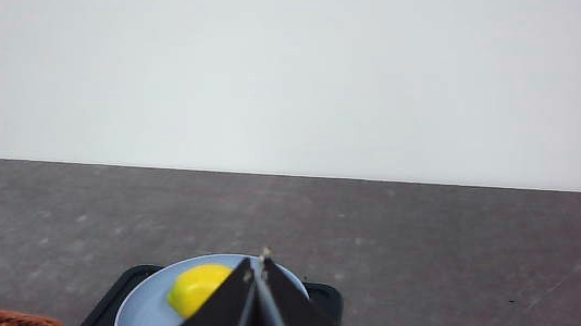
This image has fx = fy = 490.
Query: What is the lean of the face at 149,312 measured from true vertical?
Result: 65 degrees.
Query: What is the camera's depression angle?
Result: 24 degrees.
